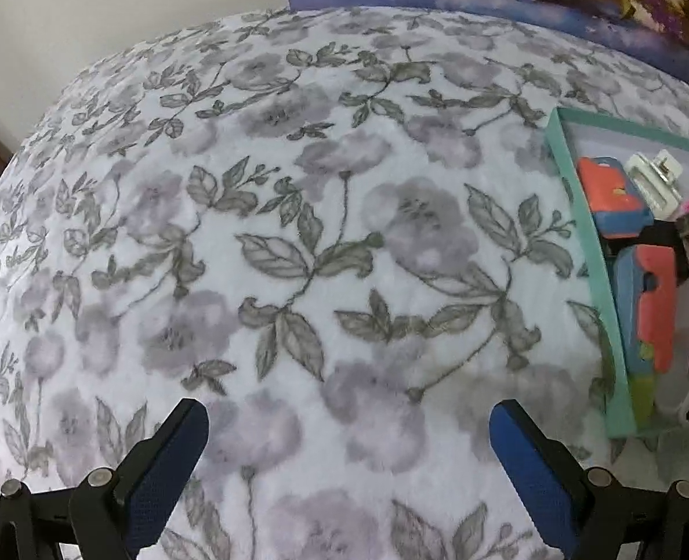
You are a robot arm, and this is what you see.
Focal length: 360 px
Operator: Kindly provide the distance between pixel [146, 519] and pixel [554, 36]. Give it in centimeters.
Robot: 53.8 centimeters
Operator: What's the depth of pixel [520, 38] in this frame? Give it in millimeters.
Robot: 307 millimeters
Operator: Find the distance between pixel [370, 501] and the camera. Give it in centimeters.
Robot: 15.6 centimeters
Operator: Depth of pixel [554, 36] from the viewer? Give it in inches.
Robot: 12.2 inches
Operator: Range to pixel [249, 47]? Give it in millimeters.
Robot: 360 millimeters
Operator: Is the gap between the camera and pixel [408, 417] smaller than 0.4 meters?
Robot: yes
